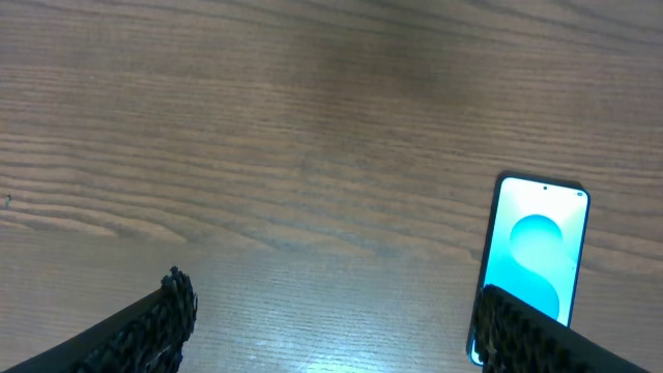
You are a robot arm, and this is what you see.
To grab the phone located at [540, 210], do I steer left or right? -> Right
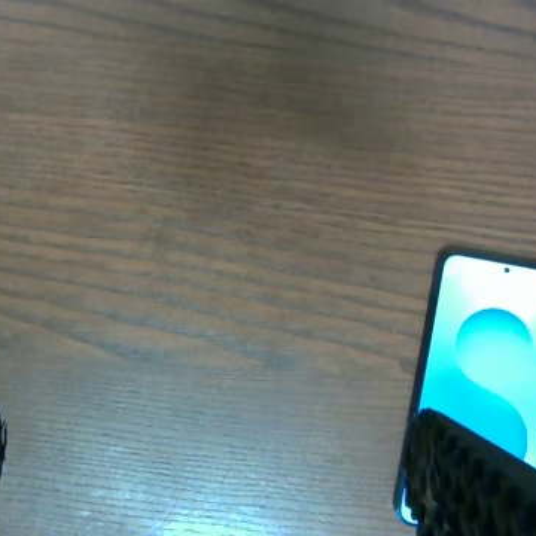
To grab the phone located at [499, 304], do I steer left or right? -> Right
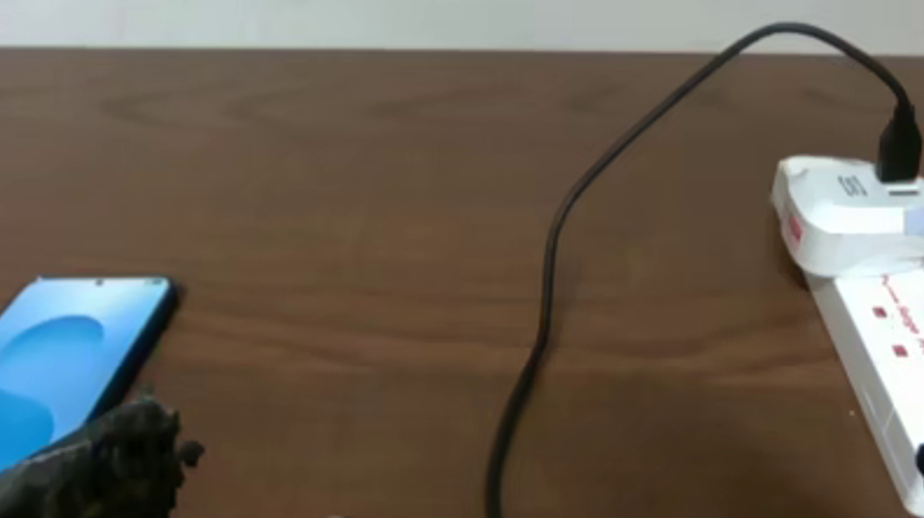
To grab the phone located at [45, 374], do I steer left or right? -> Left
